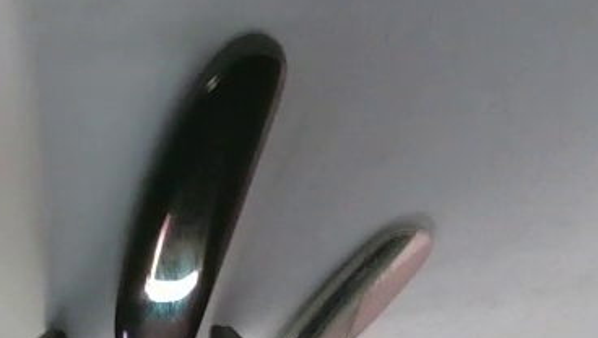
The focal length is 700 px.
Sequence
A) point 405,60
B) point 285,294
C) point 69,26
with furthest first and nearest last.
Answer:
point 285,294
point 405,60
point 69,26

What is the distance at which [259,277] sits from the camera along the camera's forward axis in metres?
0.140

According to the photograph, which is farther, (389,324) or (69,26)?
(389,324)

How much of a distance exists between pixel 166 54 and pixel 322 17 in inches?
0.90

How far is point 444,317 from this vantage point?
0.546 feet

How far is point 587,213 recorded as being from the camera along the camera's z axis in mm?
153

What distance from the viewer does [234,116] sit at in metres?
0.108

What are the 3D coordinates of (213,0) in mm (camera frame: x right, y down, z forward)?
(-12, -23, 99)

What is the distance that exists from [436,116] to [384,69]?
1.5cm

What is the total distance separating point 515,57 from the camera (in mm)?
121

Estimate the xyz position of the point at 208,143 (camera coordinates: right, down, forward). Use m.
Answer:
(-0.014, -0.004, 0.110)

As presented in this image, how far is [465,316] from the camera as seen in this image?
6.63 inches

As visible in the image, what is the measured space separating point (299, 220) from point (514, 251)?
0.051 m

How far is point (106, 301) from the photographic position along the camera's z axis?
0.133m

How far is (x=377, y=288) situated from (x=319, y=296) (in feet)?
0.039

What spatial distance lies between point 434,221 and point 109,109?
6.9 centimetres

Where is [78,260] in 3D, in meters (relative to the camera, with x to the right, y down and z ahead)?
(-0.041, 0.017, 0.124)

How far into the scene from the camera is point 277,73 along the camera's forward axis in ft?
0.348

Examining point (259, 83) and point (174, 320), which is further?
point (174, 320)

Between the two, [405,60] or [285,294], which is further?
[285,294]

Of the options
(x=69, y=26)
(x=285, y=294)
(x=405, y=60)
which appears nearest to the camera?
(x=69, y=26)

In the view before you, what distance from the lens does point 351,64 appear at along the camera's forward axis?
0.113 meters
